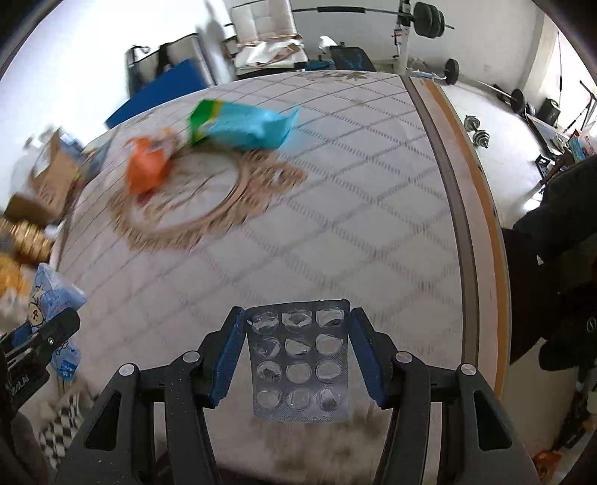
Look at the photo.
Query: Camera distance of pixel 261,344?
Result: 10.5cm
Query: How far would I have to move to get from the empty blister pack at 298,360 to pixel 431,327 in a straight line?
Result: 15.0cm
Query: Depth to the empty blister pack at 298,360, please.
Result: 10.2cm
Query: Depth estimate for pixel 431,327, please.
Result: 18.1cm
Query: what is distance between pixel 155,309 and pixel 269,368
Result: 19.8cm
